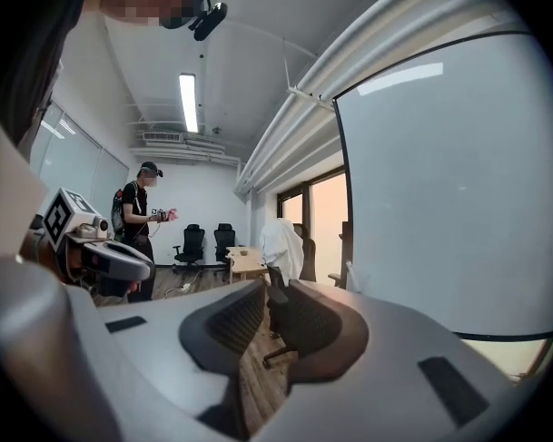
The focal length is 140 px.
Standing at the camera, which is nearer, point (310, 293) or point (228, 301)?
point (228, 301)

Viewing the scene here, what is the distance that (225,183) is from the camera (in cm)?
341.9

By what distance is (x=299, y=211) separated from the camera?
2.255 m

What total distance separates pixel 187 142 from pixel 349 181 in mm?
3635

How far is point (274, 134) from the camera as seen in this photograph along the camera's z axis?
1.214 m

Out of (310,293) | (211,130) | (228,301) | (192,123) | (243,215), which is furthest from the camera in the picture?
(243,215)

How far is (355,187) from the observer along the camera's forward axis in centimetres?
44.8

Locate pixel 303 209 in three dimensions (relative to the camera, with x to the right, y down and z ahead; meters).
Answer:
(0.412, -0.178, 2.038)

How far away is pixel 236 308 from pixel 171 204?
12.365 feet

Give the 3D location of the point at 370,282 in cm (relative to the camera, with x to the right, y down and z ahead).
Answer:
(31.3, 20.9, 38.5)

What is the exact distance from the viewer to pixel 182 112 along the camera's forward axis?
1856mm

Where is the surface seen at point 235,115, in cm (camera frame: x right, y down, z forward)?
(-80.1, -204.9, 220.0)

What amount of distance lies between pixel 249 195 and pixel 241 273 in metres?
2.502

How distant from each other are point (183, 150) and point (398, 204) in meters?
3.701

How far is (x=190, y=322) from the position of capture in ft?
0.133

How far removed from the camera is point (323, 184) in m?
1.797

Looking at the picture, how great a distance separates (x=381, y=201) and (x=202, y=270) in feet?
11.898

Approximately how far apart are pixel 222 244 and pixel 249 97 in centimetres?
291.6

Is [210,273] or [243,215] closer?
[210,273]

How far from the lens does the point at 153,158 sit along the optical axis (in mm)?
2648

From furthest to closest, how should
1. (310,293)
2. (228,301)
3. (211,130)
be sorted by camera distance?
(211,130)
(310,293)
(228,301)

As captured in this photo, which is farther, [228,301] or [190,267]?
[190,267]

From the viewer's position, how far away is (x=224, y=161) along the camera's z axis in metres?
3.226
